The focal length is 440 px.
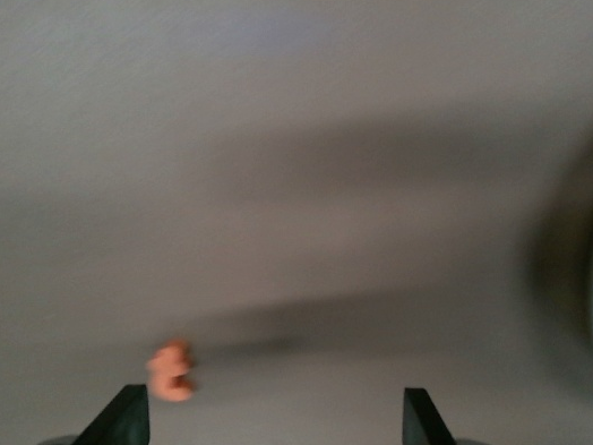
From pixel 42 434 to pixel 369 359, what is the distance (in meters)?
0.179

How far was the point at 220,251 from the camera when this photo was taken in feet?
0.662

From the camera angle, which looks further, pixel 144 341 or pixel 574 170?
pixel 144 341

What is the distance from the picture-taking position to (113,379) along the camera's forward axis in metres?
0.222

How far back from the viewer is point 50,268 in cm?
20.5

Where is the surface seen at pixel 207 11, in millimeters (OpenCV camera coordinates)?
(-35, -82, 174)

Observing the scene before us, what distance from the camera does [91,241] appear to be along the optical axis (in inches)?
7.90

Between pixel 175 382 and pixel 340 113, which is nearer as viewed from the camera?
pixel 340 113

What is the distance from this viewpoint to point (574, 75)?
17.8 centimetres

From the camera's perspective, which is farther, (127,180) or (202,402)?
(202,402)

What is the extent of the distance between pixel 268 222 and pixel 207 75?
6.6 cm

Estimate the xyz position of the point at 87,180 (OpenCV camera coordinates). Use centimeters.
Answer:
(-9.1, -1.8, 19.3)

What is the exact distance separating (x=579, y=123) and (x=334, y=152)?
0.345 ft

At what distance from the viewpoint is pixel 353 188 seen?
193 mm

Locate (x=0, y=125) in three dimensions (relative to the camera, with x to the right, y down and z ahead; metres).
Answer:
(-0.124, -0.041, 0.187)

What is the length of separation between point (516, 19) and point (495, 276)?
111 mm

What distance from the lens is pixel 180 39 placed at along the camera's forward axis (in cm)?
17.7

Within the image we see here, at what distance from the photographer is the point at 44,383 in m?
0.222

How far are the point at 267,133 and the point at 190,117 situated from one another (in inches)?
1.28

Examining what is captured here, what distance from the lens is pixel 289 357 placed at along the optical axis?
217mm

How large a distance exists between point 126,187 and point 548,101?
184 millimetres
